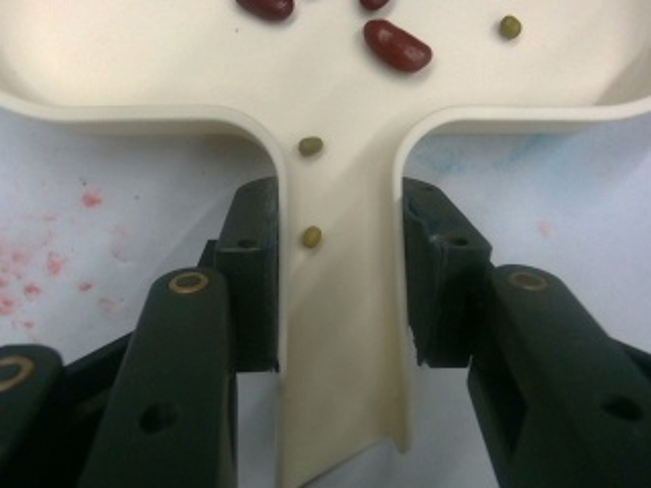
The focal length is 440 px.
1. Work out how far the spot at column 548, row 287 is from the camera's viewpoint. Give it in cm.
7 cm
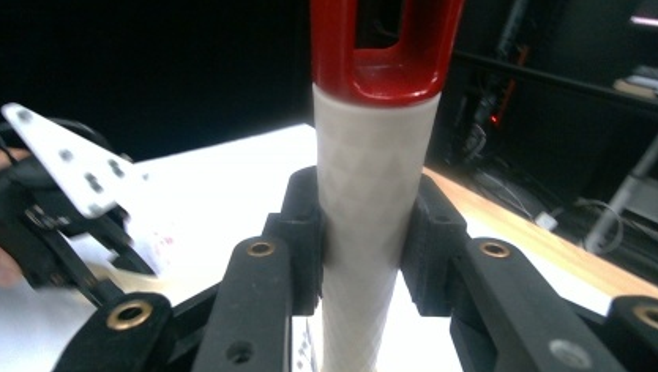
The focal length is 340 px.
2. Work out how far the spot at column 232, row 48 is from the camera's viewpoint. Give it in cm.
109 cm
